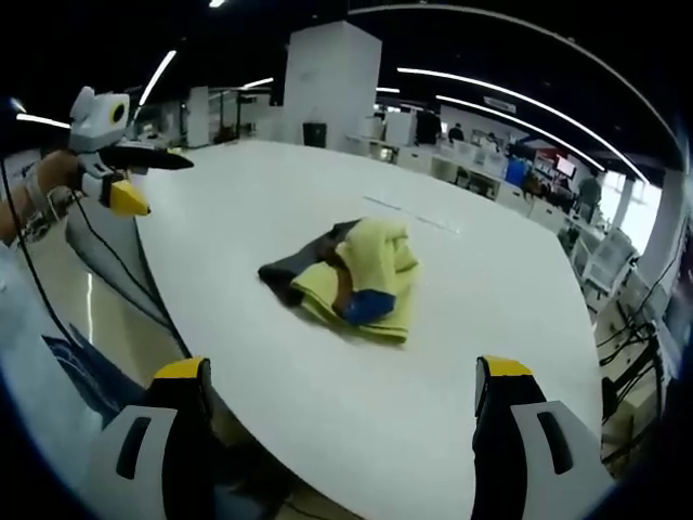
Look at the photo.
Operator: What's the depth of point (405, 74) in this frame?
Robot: 4.365 metres.
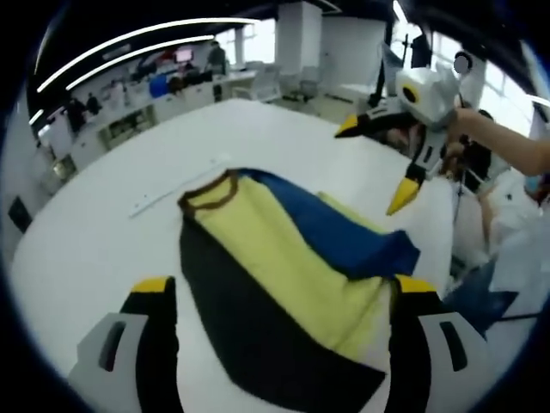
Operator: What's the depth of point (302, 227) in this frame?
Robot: 0.295 metres.
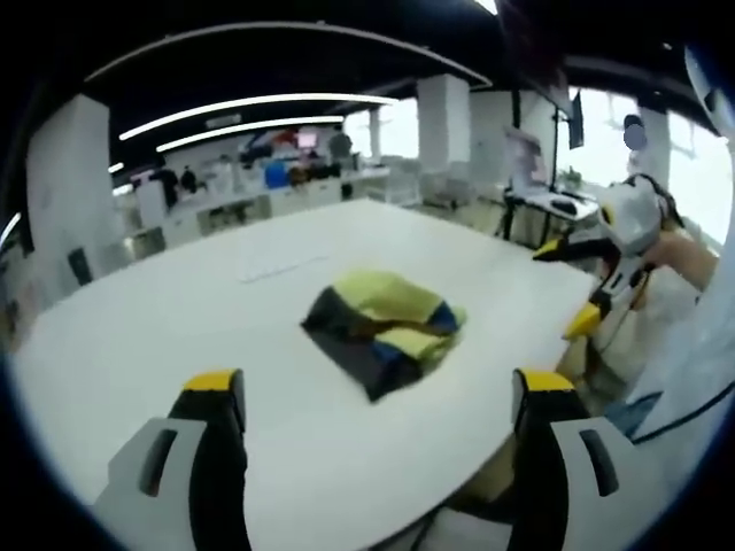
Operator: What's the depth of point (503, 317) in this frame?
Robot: 0.391 metres.
